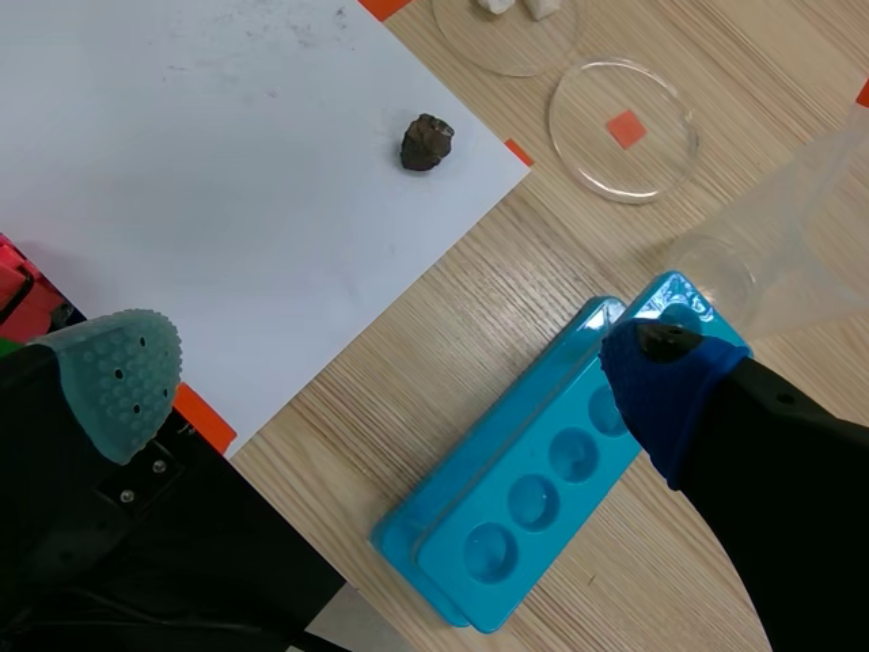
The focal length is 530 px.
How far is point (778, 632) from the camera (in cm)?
7.2
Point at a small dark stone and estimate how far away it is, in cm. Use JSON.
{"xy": [427, 143], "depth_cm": 26.3}
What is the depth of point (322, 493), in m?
0.237
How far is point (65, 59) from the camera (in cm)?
25.5
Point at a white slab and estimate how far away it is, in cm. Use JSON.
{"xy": [200, 170], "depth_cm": 25.6}
